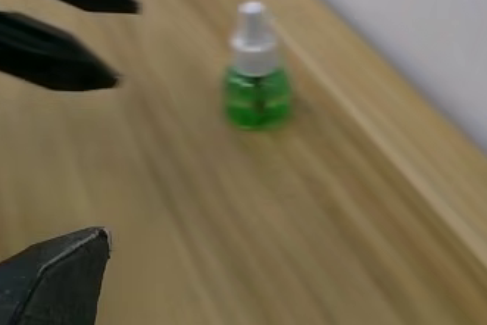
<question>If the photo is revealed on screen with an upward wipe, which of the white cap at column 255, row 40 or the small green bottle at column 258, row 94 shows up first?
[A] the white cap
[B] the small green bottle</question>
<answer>B</answer>
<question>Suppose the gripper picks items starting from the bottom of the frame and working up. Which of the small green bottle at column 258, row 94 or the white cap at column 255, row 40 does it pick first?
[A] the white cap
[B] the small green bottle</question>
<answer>B</answer>
